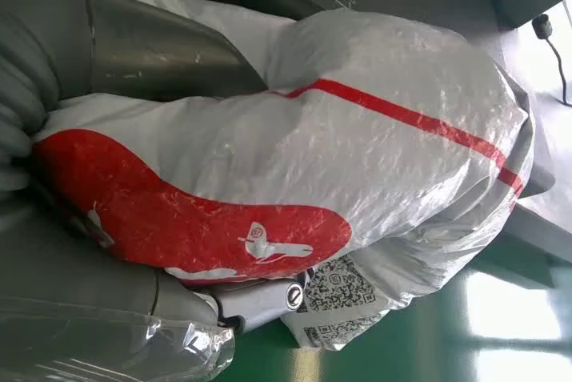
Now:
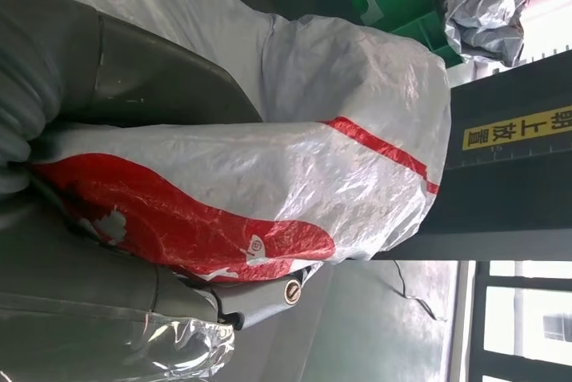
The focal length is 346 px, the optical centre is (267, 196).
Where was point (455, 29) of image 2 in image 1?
out of view
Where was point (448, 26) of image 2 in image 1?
out of view
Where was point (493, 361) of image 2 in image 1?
out of view
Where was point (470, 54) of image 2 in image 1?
out of view
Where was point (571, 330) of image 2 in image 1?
out of view
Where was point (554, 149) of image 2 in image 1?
out of view
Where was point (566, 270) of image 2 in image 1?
out of view
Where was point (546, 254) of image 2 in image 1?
out of view
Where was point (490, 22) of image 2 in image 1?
out of view
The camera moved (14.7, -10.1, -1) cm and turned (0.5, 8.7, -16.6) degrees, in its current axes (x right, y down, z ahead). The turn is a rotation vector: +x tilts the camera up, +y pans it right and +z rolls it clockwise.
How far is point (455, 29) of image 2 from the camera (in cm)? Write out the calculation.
In image 1: out of view, so can't triangulate
Depth ≈ 37.7 cm
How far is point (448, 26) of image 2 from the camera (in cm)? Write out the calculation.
In image 1: out of view, so can't triangulate
Depth ≈ 37.3 cm
